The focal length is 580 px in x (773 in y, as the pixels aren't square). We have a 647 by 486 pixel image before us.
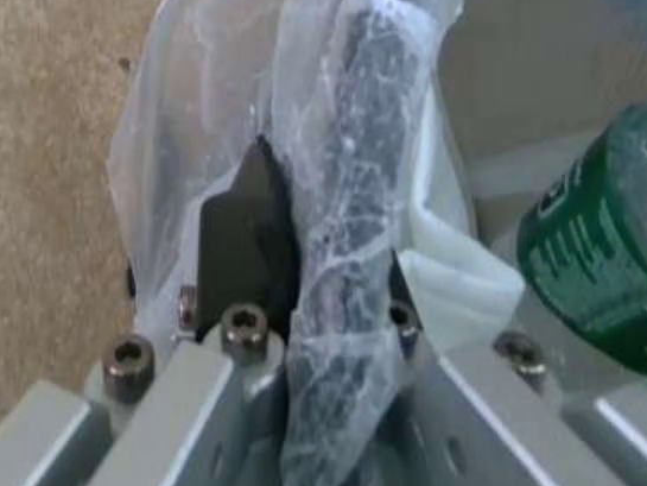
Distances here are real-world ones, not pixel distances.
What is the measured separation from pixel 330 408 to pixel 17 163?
0.333 metres

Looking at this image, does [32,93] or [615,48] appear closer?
[615,48]

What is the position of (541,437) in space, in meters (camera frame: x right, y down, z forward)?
(0.028, 0.019, 0.082)

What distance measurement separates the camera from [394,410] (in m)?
0.106

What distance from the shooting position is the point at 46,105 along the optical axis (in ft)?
1.216

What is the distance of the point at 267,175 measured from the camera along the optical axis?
120mm

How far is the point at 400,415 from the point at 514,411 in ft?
0.080

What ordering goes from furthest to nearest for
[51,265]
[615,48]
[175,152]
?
1. [51,265]
2. [615,48]
3. [175,152]

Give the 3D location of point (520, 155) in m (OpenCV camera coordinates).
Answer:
(0.077, -0.027, 0.246)

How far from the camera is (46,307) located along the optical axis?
1.111 ft

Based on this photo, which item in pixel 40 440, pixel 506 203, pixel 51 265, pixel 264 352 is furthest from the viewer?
pixel 51 265

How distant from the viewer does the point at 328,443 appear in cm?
9.9

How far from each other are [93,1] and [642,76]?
0.346m

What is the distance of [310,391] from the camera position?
0.099 metres

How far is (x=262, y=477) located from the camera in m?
0.102

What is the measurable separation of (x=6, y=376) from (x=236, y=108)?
25.5 cm

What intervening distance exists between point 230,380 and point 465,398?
34 mm

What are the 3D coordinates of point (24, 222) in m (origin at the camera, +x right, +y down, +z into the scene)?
(-0.192, -0.009, 0.348)

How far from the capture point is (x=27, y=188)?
354 millimetres

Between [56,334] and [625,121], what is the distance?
0.300 m

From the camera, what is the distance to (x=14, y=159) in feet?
1.169

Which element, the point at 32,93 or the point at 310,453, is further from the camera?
the point at 32,93

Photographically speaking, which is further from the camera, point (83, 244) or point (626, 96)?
point (83, 244)
